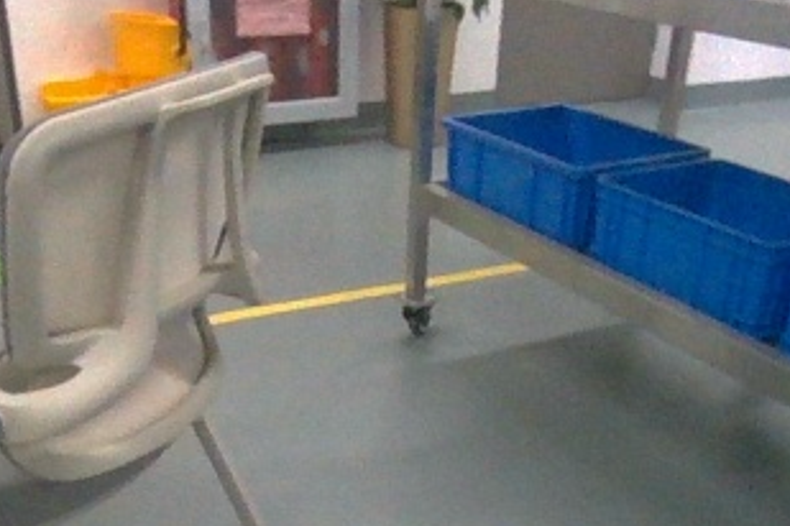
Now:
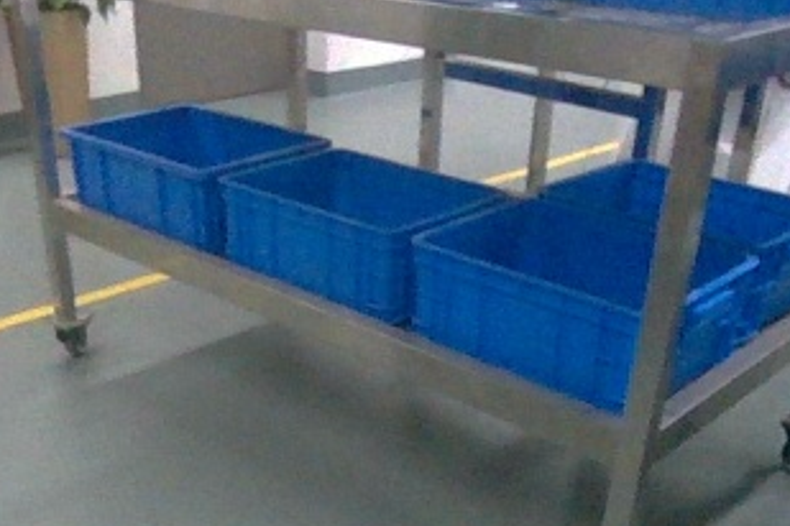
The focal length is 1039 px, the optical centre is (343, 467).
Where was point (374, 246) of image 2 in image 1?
[752, 258]
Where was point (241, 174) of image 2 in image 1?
[618, 175]
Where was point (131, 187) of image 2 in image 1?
[504, 179]
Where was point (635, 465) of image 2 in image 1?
out of view
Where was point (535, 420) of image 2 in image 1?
out of view
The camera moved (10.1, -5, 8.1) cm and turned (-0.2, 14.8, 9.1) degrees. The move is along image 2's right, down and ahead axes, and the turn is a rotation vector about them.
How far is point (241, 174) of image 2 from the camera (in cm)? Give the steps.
Same point in image 1: (618, 175)
Lens distortion: small
Without the rotation = (618, 175) rotated by (0.2, -14.8, -9.1) degrees = (297, 161)
Shift in x = 297 - 241 = 56 px
Pixels from centre = 297 - 343 = -46 px
Depth = (focal length * move right - pixels from centre * move ahead) / shift = (1039 * 10.1 - (-46) * 8.1) / 56 = (10493.9 - (-372.6)) / 56 = 10866.5 / 56 = 194.0 cm
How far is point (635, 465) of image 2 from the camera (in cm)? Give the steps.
Same point in image 1: out of view, so can't triangulate
Estimated depth: about 138.4 cm
